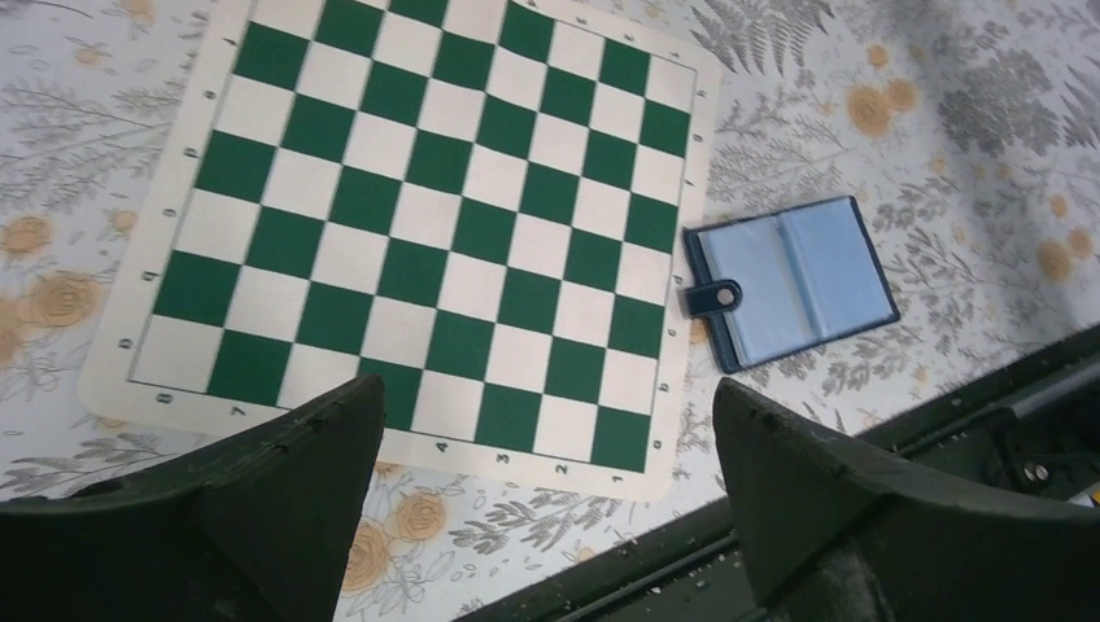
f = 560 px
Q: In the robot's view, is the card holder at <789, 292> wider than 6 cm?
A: yes
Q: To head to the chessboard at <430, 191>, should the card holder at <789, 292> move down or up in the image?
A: up
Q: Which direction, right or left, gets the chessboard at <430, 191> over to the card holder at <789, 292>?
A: right
